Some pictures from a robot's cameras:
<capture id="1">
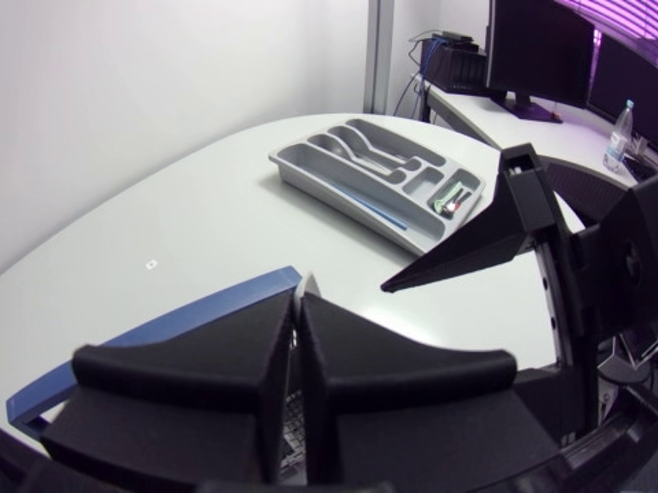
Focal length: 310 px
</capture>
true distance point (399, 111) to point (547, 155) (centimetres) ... 80.3
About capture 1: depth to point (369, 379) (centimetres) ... 4.0
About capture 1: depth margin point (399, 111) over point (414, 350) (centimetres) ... 135.1
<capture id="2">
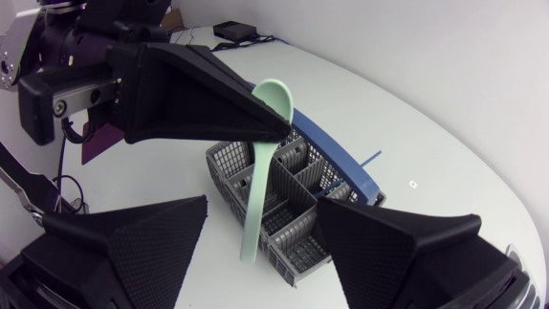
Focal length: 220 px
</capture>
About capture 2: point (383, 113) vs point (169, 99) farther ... point (383, 113)
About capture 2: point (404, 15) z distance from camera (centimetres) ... 42.6
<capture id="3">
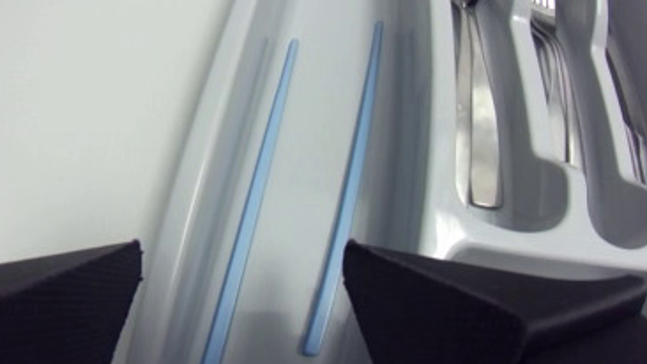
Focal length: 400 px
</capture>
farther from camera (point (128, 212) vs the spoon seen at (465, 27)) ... spoon seen at (465, 27)
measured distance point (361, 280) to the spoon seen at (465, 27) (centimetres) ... 18.2
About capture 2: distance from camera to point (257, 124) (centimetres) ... 11.7
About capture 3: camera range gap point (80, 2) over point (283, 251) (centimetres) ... 4.3
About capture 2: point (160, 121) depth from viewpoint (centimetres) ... 10.5
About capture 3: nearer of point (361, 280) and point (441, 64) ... point (361, 280)
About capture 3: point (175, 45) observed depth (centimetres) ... 20.2
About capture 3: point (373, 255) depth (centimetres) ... 9.4
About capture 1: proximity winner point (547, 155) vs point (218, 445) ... point (218, 445)
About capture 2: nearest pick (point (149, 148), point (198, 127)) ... point (198, 127)
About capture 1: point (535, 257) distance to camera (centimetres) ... 47.5
